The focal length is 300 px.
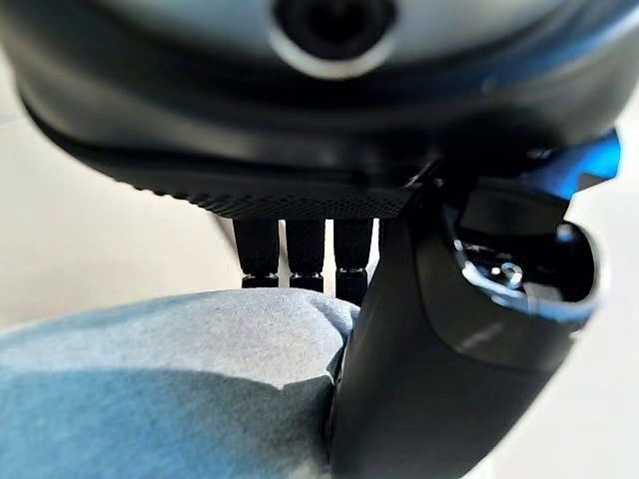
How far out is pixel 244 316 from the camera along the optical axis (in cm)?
10.4

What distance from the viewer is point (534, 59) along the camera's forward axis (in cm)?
4.5

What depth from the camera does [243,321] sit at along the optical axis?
103 millimetres

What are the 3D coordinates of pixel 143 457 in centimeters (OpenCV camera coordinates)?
(-5.0, 5.5, 8.0)

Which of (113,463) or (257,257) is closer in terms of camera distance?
(113,463)

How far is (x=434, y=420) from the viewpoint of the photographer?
0.234ft

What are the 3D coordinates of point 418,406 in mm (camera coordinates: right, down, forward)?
(20, 36, 70)

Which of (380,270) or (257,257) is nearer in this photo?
(380,270)

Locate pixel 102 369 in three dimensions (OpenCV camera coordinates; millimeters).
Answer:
(-67, 34, 87)

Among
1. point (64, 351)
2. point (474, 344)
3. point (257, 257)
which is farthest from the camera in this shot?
point (257, 257)

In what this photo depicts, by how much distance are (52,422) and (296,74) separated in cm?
10.4

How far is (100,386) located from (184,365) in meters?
0.022

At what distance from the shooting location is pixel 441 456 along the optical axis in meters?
0.079

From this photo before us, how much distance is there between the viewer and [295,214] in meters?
0.090

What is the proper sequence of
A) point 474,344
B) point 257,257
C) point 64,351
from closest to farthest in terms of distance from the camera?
1. point 474,344
2. point 64,351
3. point 257,257

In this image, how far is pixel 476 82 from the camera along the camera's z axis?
0.048 meters

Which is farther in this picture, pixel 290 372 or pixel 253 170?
pixel 290 372

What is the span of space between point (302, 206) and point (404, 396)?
0.054 metres

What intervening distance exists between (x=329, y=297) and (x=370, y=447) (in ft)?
0.171

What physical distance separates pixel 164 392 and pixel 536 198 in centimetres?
10.7

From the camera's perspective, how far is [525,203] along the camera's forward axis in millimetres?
57

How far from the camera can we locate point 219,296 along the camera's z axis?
0.109 m

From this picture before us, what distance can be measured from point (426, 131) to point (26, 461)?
0.390 feet
